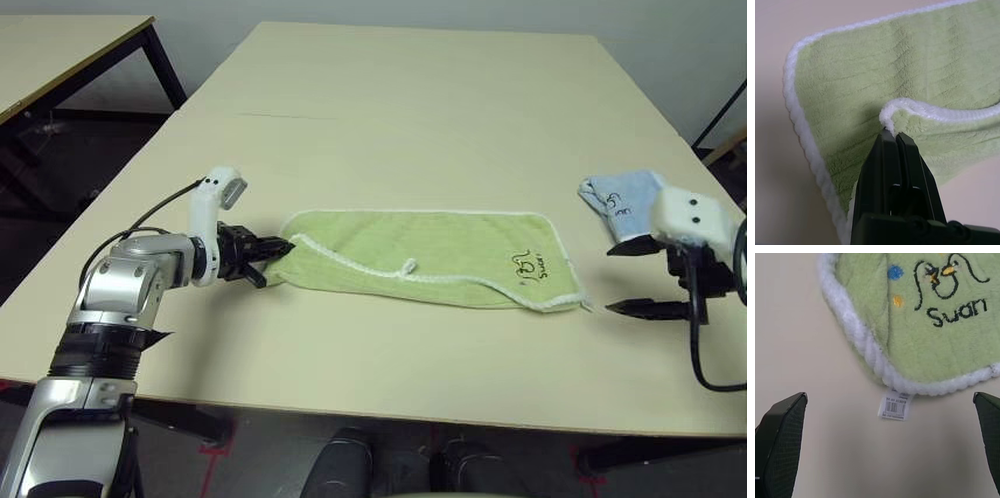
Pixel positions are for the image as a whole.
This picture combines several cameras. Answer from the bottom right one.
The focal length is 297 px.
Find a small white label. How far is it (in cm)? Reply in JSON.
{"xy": [894, 406], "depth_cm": 20.5}
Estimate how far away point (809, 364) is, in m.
0.203
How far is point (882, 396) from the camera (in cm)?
20.6
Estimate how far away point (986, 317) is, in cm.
20.5
